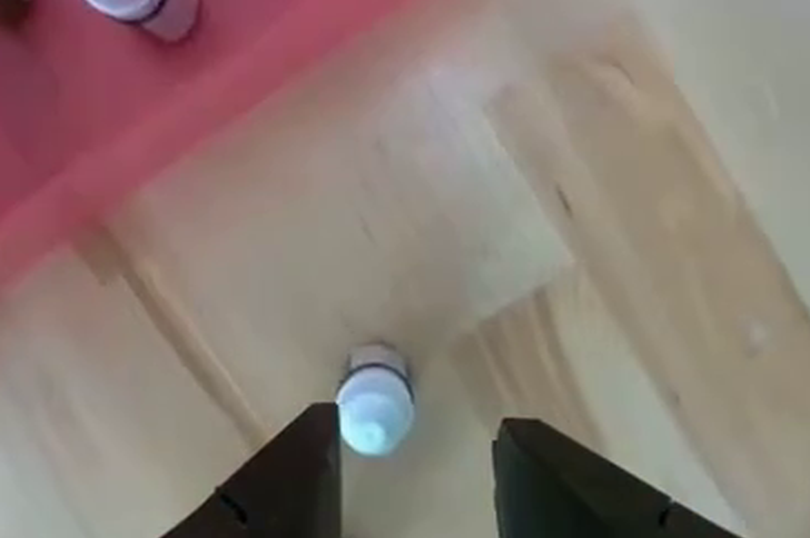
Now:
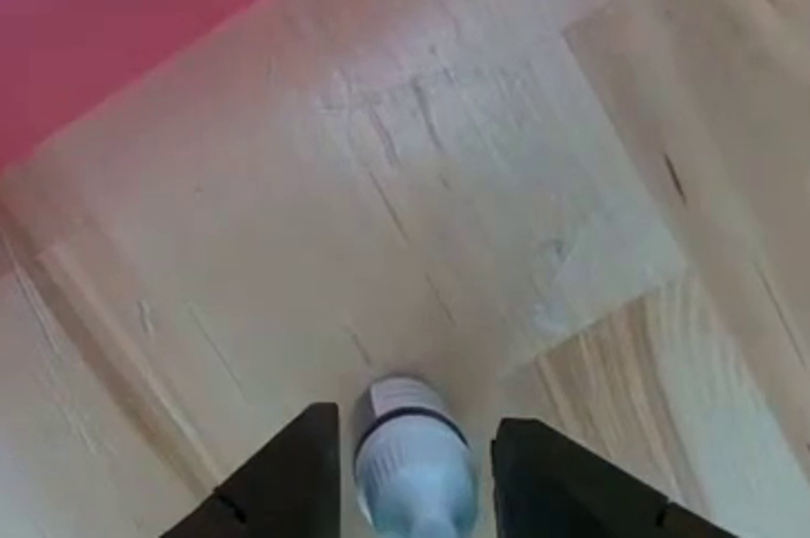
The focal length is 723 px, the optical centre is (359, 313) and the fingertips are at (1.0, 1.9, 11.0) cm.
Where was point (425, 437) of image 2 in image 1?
[383, 380]
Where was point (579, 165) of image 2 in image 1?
[496, 196]
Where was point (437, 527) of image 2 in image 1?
[383, 430]
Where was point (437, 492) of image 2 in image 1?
[385, 409]
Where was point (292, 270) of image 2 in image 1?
[298, 271]
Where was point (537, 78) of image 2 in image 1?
[464, 138]
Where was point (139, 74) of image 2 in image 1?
[197, 144]
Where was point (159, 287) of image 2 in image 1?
[211, 285]
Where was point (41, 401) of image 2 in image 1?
[134, 363]
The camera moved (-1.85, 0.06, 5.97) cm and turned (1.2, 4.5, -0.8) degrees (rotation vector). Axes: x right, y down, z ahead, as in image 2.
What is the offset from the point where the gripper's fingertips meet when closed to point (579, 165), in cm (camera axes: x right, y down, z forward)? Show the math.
Match in image 1: (496, 196)
Lens distortion: small
Corrected for the turn = (496, 196) rotated by (-1.2, -4.5, 0.8) degrees = (439, 214)
Disparity in x = 439 − 579 = -140 px
Pixels from centre = 439 − 359 = 80 px
Depth = (focal length × move right − pixels from centre × move ahead) ÷ disparity = (723 × (-1.85) − 80 × 5.97) ÷ (-140) = (-1337.55 − 477.6) ÷ (-140) = -1815.15 ÷ (-140) = 13.0 cm
Right of the camera = (x − centre x) × depth ÷ focal length = (579 − 359) × 13.0 ÷ 723 = 4.0 cm
Down from the camera = (y − centre y) × depth ÷ focal length = (165 − 313) × 13.0 ÷ 723 = -2.7 cm
From the fingertips = (right, down, depth) − fingertips = (4.0, -2.7, 13.0) − (1.0, 1.9, 11.0) = (3.0, -4.6, 2.0) cm
Between the fingers? no
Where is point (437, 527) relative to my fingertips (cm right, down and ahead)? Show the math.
Match in image 1: (383, 430)
Lens distortion: small
Corrected for the turn = (383, 430) rotated by (-1.2, -4.5, 0.8) degrees = (324, 446)
Disparity in x = 324 − 437 = -113 px
Pixels from centre = 324 − 359 = -35 px
Depth = (focal length × move right − pixels from centre × move ahead) ÷ disparity = (723 × (-1.85) − (-35) × 5.97) ÷ (-113) = (-1337.55 − (-208.95)) ÷ (-113) = -1128.6 ÷ (-113) = 10.0 cm
Right of the camera = (x − centre x) × depth ÷ focal length = (437 − 359) × 10.0 ÷ 723 = 1.1 cm
Down from the camera = (y − centre y) × depth ÷ focal length = (527 − 313) × 10.0 ÷ 723 = 3.0 cm
From the fingertips = (right, down, depth) − fingertips = (1.1, 3.0, 10.0) − (1.0, 1.9, 11.0) = (0.1, 1.1, -1.0) cm
Between the fingers? yes
